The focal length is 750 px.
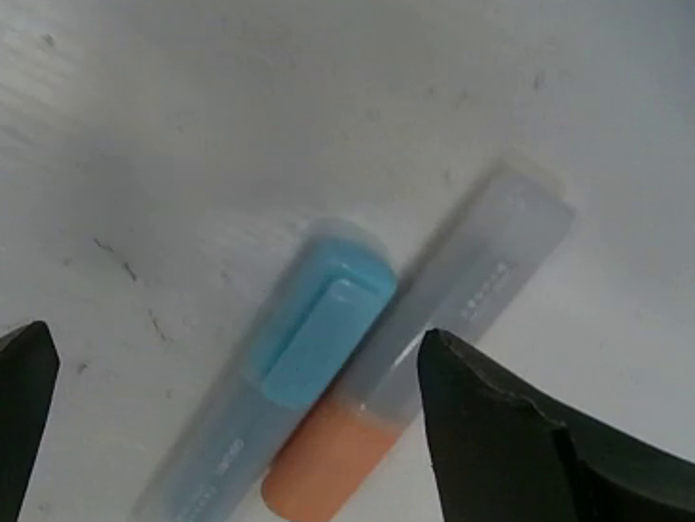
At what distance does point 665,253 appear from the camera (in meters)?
0.209

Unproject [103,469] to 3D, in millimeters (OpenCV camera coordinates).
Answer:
(-75, 64, 221)

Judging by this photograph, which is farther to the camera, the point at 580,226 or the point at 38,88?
the point at 580,226

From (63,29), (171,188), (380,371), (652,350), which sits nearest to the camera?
(63,29)

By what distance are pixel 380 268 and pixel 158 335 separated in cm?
6.3

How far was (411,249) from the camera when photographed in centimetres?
19.8

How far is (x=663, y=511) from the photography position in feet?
0.202

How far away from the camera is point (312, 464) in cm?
21.3

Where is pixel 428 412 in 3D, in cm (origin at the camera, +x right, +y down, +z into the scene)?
(1.5, 2.8, 14.2)

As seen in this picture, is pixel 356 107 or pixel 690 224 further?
pixel 690 224

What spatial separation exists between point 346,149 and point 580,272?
7.5 cm

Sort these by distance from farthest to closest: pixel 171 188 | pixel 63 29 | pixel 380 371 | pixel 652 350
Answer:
1. pixel 652 350
2. pixel 380 371
3. pixel 171 188
4. pixel 63 29

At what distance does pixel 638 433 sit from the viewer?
0.241 meters

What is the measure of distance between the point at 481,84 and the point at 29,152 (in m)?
0.109

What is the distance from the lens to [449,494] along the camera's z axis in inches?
4.94

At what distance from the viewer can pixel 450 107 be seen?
181 millimetres

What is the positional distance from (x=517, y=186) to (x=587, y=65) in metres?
0.033

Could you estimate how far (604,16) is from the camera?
0.175m

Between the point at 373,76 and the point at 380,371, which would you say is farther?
the point at 380,371

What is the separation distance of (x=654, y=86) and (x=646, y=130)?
0.011 meters

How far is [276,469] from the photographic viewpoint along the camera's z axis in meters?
0.218

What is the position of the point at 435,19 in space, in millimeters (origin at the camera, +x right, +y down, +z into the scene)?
(20, -54, 170)

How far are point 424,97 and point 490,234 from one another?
42 mm
